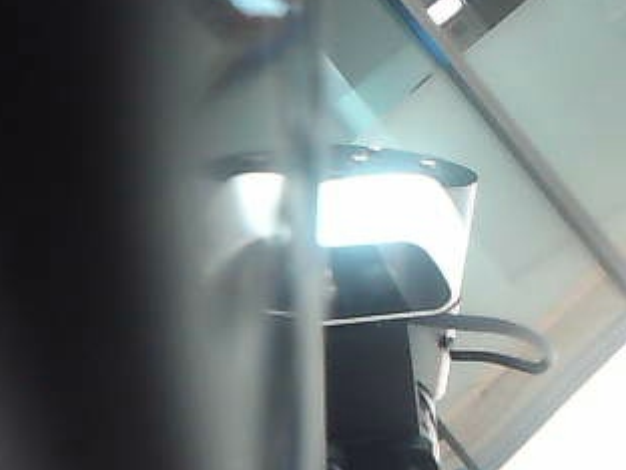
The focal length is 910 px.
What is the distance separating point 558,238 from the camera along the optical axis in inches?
130.74

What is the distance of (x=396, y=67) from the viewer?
3.307 m

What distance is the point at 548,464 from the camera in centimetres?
89.1

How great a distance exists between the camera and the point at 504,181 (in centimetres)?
332.4

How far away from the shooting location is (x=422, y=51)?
3319mm

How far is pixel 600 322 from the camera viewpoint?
3308 mm

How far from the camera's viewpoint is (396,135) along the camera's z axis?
3.303 meters

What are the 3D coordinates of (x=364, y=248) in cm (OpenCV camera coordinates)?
(1.6, 0.4, 27.8)

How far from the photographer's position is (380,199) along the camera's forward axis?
277 mm

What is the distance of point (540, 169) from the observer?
3.299 meters
